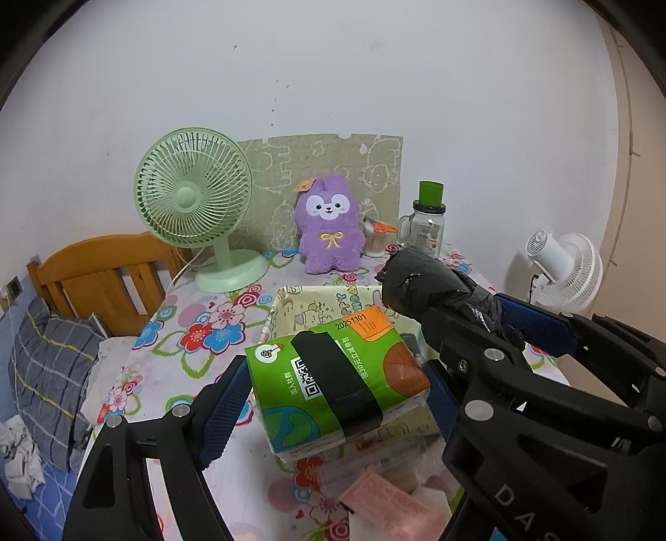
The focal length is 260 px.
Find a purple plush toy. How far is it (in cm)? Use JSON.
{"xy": [329, 229], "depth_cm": 50.0}
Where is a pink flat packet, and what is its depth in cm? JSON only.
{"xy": [391, 506], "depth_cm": 15.0}
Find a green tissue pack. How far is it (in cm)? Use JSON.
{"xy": [337, 381], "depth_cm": 10.0}
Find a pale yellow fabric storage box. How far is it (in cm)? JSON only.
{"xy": [333, 300], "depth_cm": 31.1}
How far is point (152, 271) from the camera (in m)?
0.61
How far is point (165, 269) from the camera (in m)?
0.62
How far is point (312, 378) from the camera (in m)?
0.10
